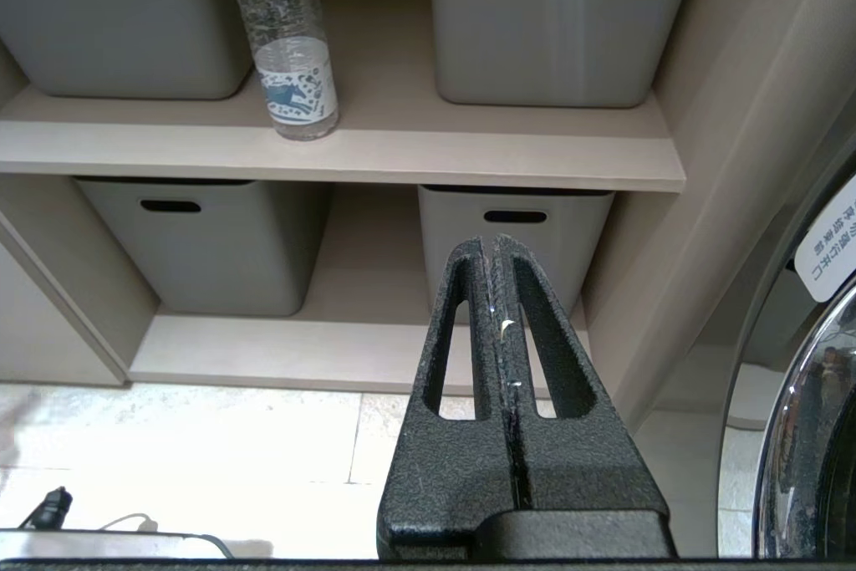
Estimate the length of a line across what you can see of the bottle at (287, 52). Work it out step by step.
True span: about 6.7 cm
Edge pixels: (254, 58), (327, 46)
Apparent span = sqrt((327 - 254)^2 + (58 - 46)^2) = 74 px
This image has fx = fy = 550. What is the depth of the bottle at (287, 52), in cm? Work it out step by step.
Distance = focal length * true span / apparent span = 550 * 6.7 / 74 = 49.8 cm
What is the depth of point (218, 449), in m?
0.81
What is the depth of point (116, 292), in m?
0.80
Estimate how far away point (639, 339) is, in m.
0.66
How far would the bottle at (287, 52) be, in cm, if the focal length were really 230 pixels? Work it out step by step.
Distance = focal length * true span / apparent span = 230 * 6.7 / 74 = 20.8 cm
